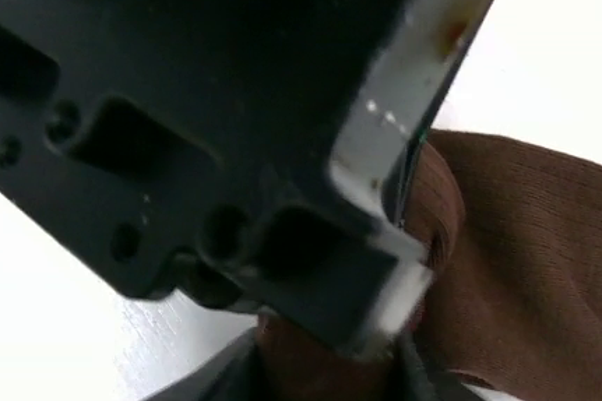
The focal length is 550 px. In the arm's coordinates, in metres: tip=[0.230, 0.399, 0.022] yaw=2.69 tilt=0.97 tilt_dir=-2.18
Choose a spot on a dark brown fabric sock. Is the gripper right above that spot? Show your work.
Dark brown fabric sock: pixel (587, 295)
Spot straight below the gripper: (322, 341)
Offset right in the image: about 0.079 m
Offset up in the image: about 0.013 m
Image right, in the arm's axes = (cos(yaw), sin(yaw)) = (cos(2.69), sin(2.69)) = (-0.900, 0.436)
Image up, in the arm's axes = (-sin(yaw), cos(yaw)) = (-0.436, -0.900)
Move = offset right * image right + offset up * image up = 0.079 * (-0.900, 0.436) + 0.013 * (-0.436, -0.900) = (-0.077, 0.023) m
Target = tip + move = (0.230, 0.399) + (-0.077, 0.023) = (0.153, 0.422) m
Distance to move = sqrt((-0.077)^2 + 0.023^2) = 0.080 m
Lined up (within 0.02 m)? 0.080 >= 0.02, so no
